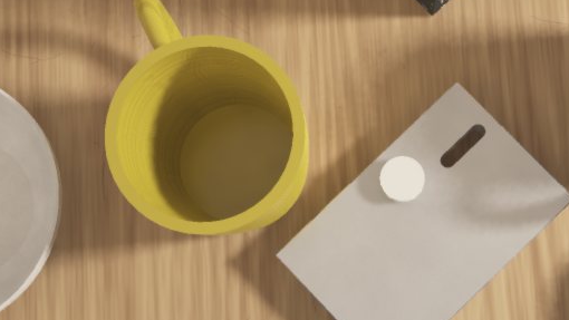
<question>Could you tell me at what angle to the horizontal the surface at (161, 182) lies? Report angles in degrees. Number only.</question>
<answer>85</answer>
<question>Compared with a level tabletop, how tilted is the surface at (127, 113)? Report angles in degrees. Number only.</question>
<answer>88</answer>
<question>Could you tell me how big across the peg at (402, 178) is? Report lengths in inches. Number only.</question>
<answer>0.8</answer>
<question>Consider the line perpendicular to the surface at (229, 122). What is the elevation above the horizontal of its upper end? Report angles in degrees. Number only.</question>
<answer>90</answer>
